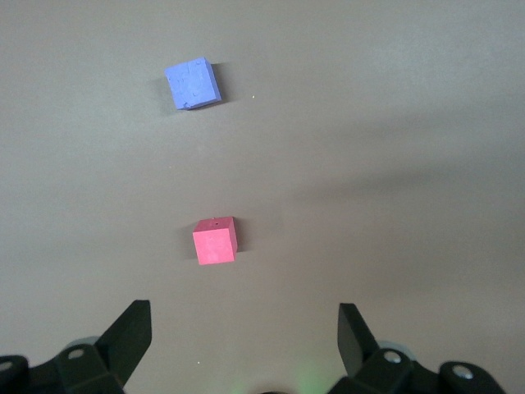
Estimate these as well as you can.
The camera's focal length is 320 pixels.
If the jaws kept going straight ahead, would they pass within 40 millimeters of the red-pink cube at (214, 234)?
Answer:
no
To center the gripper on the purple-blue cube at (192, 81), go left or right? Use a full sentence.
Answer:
In the photo, the purple-blue cube at (192, 81) is found to the left of the gripper.
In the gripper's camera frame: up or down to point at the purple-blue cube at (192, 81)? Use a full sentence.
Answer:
As shown by the wrist cam, the gripper reaches the purple-blue cube at (192, 81) in aim by moving up.
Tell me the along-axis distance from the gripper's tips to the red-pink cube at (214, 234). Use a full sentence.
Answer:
The axial distance from the jaws to the red-pink cube at (214, 234) is 352 millimeters.
